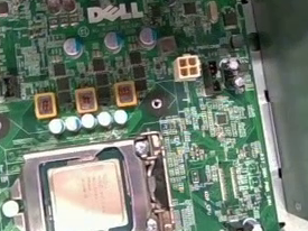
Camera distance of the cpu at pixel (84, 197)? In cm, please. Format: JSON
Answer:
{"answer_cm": 20.1}
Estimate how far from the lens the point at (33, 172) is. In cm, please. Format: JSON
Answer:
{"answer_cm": 20.1}
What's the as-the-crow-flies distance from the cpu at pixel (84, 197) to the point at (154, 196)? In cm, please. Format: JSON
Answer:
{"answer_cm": 3.2}
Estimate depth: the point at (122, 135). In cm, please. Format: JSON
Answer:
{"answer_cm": 20.9}
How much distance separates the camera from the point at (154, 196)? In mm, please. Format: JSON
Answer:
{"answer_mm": 207}
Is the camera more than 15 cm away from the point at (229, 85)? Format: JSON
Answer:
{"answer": true}
